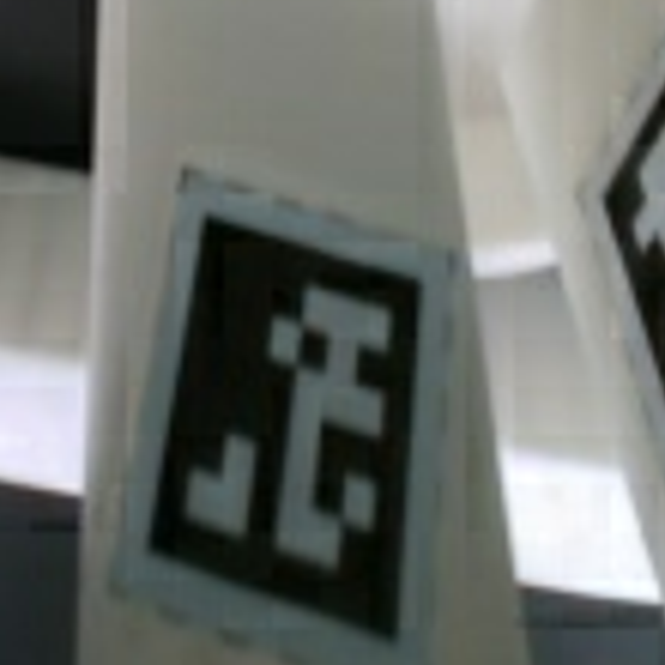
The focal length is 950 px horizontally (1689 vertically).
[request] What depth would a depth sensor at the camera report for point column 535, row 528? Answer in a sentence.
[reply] The range from the camera to point column 535, row 528 is 7.0 inches.
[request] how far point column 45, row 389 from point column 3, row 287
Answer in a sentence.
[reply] Going straight from point column 45, row 389 to point column 3, row 287 covers 0.5 inches.
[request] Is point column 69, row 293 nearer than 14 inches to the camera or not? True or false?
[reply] True
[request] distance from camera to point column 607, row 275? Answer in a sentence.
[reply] The estimated depth of point column 607, row 275 from the camera is 3.8 inches.
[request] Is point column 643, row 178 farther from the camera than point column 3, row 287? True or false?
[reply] False
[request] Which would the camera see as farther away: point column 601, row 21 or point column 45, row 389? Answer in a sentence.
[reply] Between point column 601, row 21 and point column 45, row 389, the greater distance from the camera belongs to point column 45, row 389.
